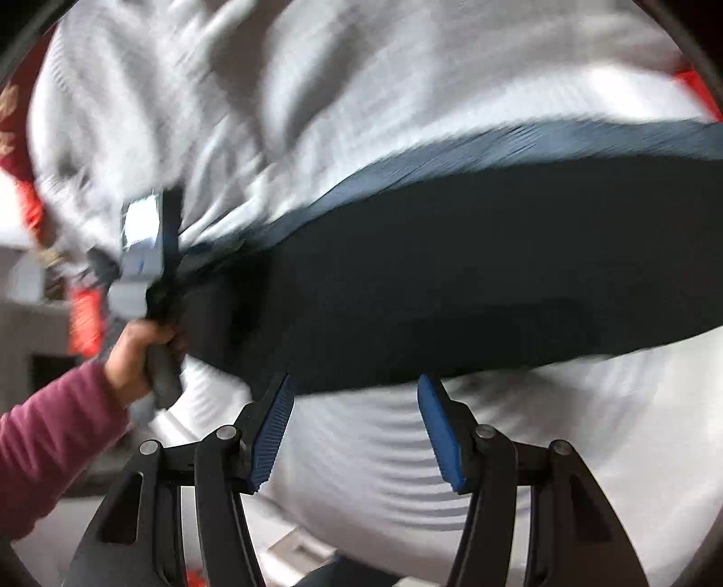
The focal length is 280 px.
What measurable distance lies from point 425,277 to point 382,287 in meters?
0.035

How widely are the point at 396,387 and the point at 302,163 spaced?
25.4cm

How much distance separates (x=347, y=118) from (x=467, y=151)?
0.414 feet

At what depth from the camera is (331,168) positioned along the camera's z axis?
270 mm

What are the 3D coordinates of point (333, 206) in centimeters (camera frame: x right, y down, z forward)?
(-2.0, -9.3, 24.3)

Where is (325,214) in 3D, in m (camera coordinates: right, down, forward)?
(-0.028, -0.086, 0.247)

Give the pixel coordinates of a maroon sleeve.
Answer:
[49,446]

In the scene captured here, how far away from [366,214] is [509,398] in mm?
173

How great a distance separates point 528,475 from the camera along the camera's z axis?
0.199 feet

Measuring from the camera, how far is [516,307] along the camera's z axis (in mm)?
145

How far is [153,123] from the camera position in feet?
0.816

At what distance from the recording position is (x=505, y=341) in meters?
0.146

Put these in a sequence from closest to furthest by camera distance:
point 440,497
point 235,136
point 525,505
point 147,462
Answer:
1. point 147,462
2. point 525,505
3. point 440,497
4. point 235,136

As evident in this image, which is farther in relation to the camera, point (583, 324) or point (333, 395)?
point (333, 395)

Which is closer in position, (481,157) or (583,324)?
(583,324)

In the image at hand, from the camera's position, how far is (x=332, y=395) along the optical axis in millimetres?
213

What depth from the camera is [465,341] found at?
16.1 centimetres

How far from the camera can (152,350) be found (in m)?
0.175
